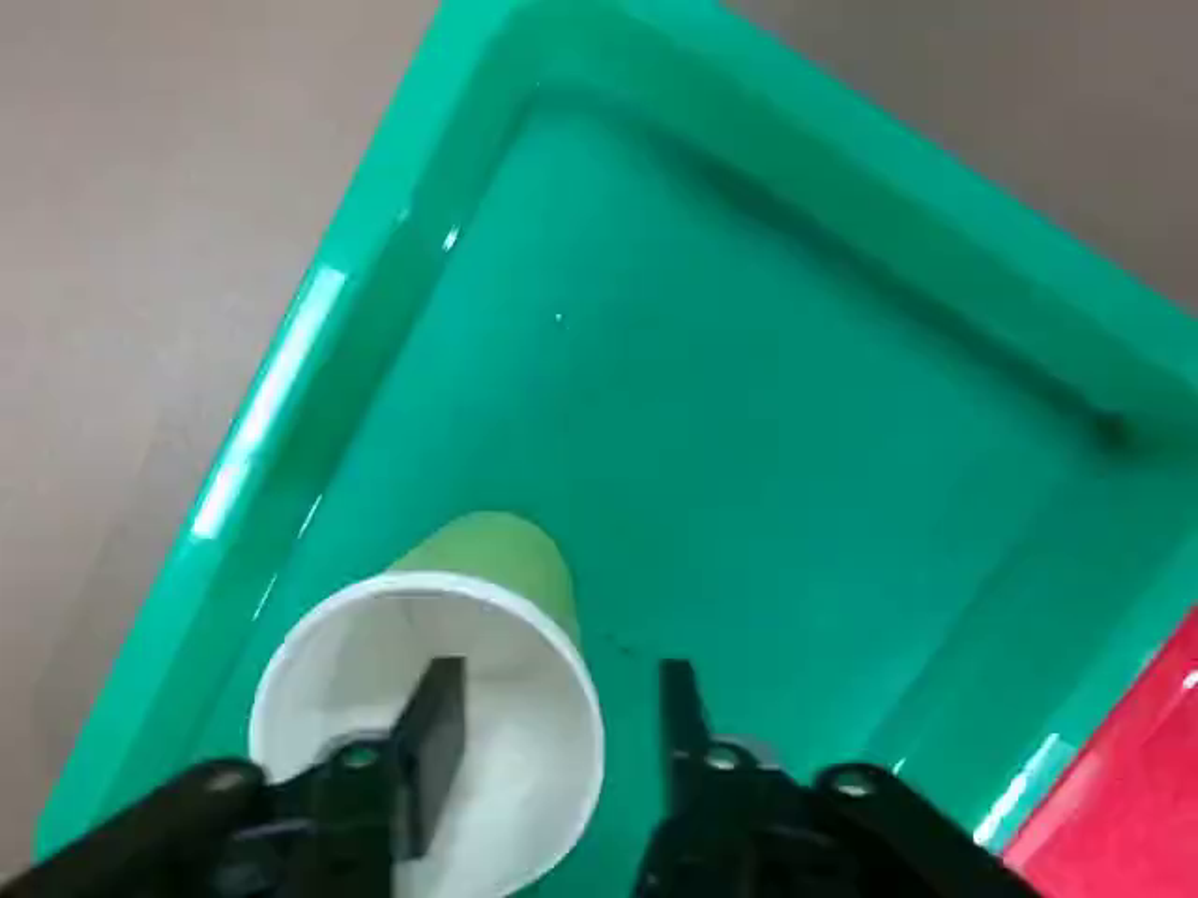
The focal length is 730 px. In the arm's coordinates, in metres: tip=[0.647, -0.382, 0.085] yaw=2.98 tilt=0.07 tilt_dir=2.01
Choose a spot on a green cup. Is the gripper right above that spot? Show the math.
Green cup: at (521, 749)
Spot straight below the gripper: (563, 694)
Error right in the image ≈ -0.010 m
Error up in the image ≈ -0.018 m
Image right, in the arm's axes = (cos(yaw), sin(yaw)) = (cos(2.98), sin(2.98)) = (-0.987, 0.161)
Image up, in the arm's axes = (-sin(yaw), cos(yaw)) = (-0.161, -0.987)
Move = error right · image right + error up · image up = -0.010 · (-0.987, 0.161) + (-0.018) · (-0.161, -0.987) = (0.013, 0.016) m
New position = tip + move = (0.647, -0.382) + (0.013, 0.016) = (0.660, -0.366) m
Length of the move = √(0.013² + 0.016²) = 0.021 m
Lined up (within 0.02 m)? 0.021 ≥ 0.02, so no
